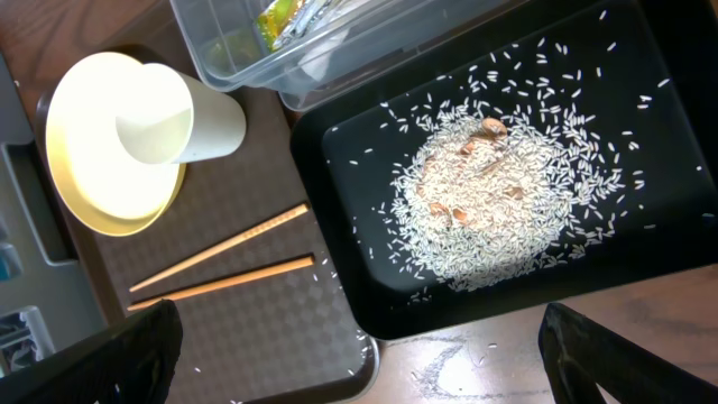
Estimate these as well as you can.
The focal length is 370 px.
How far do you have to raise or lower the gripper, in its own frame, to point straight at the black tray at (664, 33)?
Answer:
up 7.3 centimeters
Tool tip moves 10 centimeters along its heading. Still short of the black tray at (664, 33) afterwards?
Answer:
yes
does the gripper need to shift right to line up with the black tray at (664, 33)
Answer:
yes
